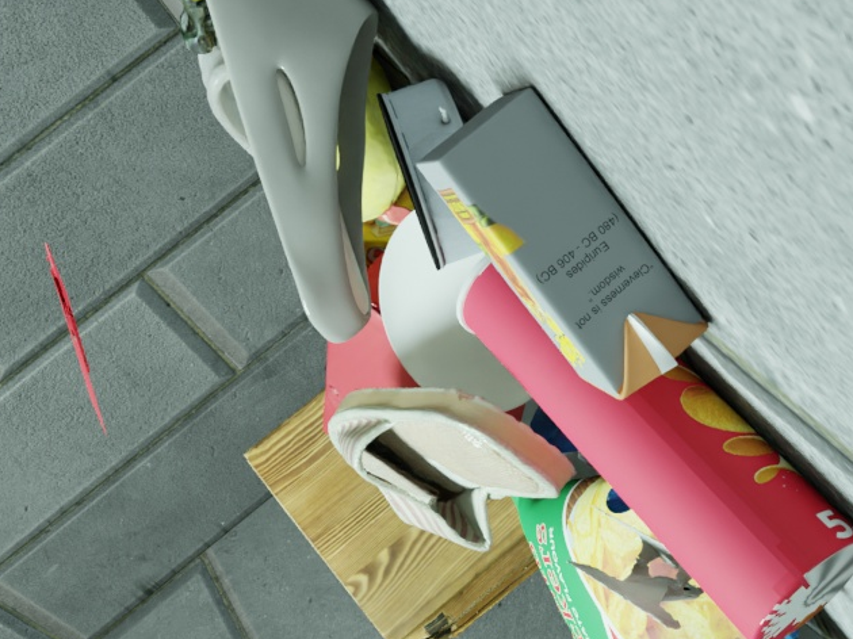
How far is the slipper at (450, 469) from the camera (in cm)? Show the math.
Edges: (327, 421), (491, 546)
Real size across the view ~ 12.1 cm
Apparent size = sqrt((491 - 327)**2 + (546 - 421)**2) = 206 px
Focal length ~ 1240 px
Depth = focal length * real size / apparent size = 1240 * 12.1 / 206 = 72.8 cm
